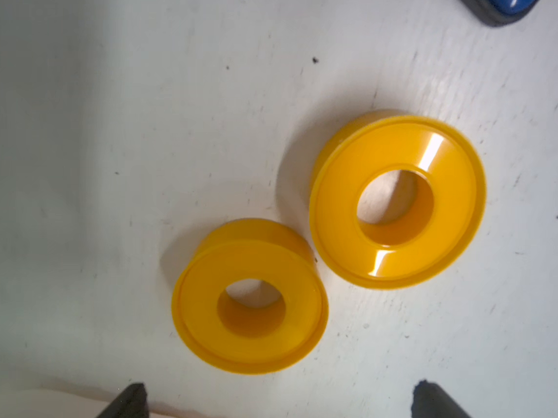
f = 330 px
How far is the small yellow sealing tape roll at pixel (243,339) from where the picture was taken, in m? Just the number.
0.125
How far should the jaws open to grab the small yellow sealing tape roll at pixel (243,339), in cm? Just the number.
5.5
